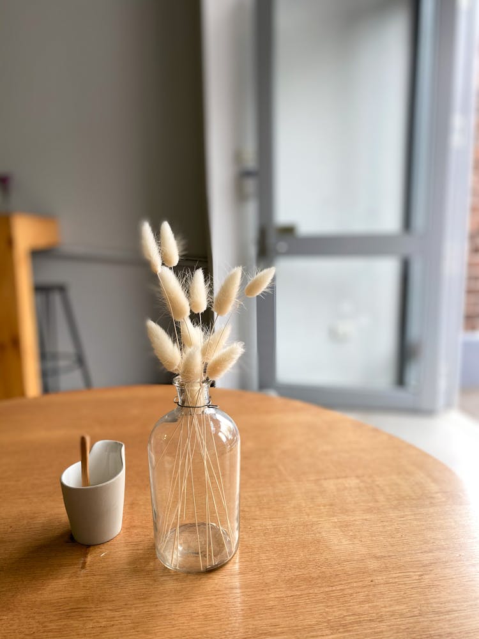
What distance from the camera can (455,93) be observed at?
2.21 metres

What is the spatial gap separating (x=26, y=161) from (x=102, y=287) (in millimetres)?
779

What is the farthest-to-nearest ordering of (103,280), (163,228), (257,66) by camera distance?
(103,280), (257,66), (163,228)

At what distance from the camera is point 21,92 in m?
2.56

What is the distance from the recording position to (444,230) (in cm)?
226

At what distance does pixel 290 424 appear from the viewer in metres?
0.91

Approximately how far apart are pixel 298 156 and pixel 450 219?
0.80 m

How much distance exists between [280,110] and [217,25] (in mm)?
469

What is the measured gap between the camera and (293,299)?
2.57m

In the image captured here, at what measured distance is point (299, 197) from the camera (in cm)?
248

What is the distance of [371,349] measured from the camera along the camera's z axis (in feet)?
8.62

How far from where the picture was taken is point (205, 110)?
7.48 feet

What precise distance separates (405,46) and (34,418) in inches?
93.5

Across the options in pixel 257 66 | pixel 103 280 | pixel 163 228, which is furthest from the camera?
pixel 103 280

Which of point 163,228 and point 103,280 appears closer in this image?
point 163,228

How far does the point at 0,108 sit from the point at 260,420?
2.48 m

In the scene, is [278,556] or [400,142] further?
[400,142]

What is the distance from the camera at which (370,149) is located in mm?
2436

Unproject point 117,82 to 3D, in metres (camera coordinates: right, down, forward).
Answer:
(-0.62, -1.21, 2.49)

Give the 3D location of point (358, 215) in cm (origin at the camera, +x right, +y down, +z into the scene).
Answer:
(60, -53, 248)

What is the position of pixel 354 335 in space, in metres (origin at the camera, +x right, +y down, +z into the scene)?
(0.61, 0.08, 2.62)

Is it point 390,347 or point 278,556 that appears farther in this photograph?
point 390,347

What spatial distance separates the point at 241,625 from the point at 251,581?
59 mm
